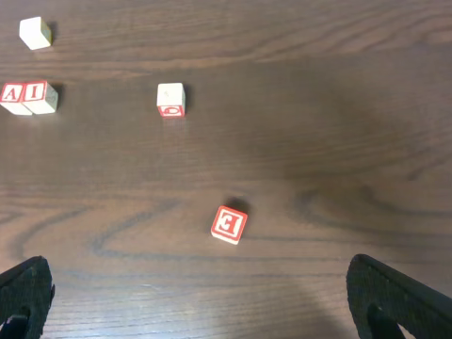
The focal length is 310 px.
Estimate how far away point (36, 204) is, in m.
0.371
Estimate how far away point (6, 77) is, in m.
0.440
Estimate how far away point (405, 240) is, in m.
0.318
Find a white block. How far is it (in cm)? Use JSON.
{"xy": [35, 32], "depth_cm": 42.6}
